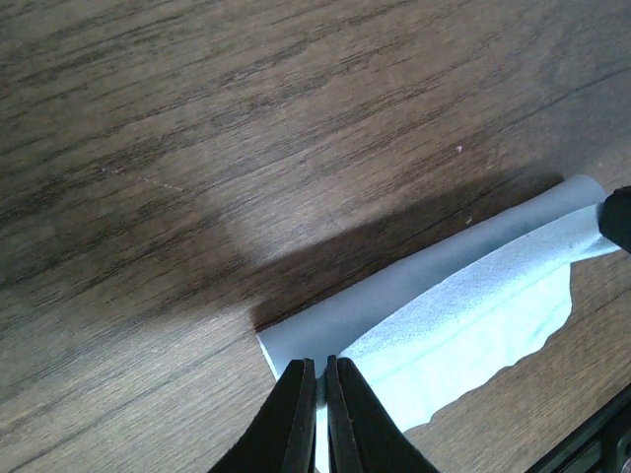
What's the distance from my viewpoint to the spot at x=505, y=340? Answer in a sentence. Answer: Judging by eye, the spot at x=505, y=340 is 17.0 cm from the camera.
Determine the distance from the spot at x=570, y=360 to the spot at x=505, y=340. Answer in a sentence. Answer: The straight-line distance between the spot at x=570, y=360 and the spot at x=505, y=340 is 6.4 cm.
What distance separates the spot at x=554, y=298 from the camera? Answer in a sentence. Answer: Seen from the camera, the spot at x=554, y=298 lies at a depth of 17.5 cm.
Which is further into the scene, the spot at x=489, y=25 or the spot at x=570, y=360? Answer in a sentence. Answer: Of the spot at x=489, y=25 and the spot at x=570, y=360, the more remote from the camera is the spot at x=570, y=360.
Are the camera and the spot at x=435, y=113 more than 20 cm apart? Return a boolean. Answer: False
